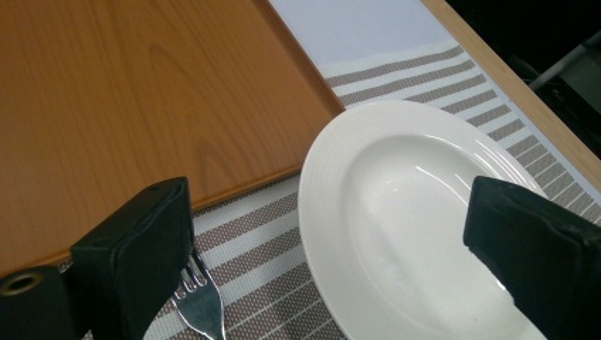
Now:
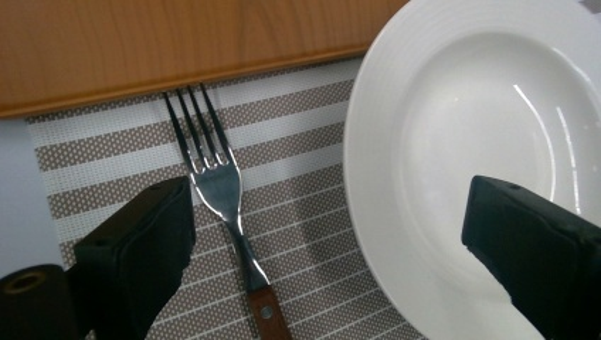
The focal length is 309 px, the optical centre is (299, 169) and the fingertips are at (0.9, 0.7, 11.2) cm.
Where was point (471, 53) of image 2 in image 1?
[381, 153]
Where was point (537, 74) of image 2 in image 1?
[431, 156]
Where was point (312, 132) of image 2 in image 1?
[276, 239]
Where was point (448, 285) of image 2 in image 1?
out of view
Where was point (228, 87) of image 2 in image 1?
[198, 217]
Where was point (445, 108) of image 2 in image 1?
[377, 196]
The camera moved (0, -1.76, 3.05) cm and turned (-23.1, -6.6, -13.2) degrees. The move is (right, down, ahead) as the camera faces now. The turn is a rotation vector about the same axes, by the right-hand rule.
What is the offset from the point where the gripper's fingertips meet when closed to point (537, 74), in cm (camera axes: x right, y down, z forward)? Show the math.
Same point in image 1: (431, 156)
Lens distortion: small
With the camera's turn undone = (431, 156) rotated by (23.1, 6.6, 13.2) degrees = (505, 59)
Parallax in x = 505 - 537 = -32 px
Pixels from centre = 505 - 299 = 206 px
Depth = (focal length * move right - pixels from centre * move ahead) / parallax = (309 * 0 - 206 * 3.05) / (-32) = (0 - 628.3) / (-32) = -628.3 / (-32) = 19.6 cm
Right of the camera: about 15.3 cm
Down from the camera: about -6.1 cm
Offset = (right, down, depth) - fingertips = (15.3, -6.1, 19.6) - (0.9, 0.7, 11.2) = (14.4, -6.8, 8.4) cm
Is that point where the fingertips would close? no
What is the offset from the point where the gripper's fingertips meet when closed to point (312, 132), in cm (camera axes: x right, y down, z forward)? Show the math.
Same point in image 1: (276, 239)
Lens distortion: small
With the camera's turn undone = (276, 239) rotated by (23.1, 6.6, 13.2) degrees = (311, 111)
Parallax in y = 111 - 132 = -21 px
Pixels from centre = 111 - 169 = -58 px
Depth = (focal length * move down - pixels from centre * move ahead) / parallax = (309 * (-1.76) - (-58) * 3.05) / (-21) = (-543.84 - (-176.9)) / (-21) = -366.94 / (-21) = 17.5 cm
Right of the camera = (x - centre x) * depth / focal length = (312 - 299) * 17.5 / 309 = 0.7 cm
Down from the camera = (y - centre y) * depth / focal length = (132 - 169) * 17.5 / 309 = -2.1 cm
Offset = (right, down, depth) - fingertips = (0.7, -2.1, 17.5) - (0.9, 0.7, 11.2) = (-0.2, -2.8, 6.3) cm
Is that point where the fingertips would close? no
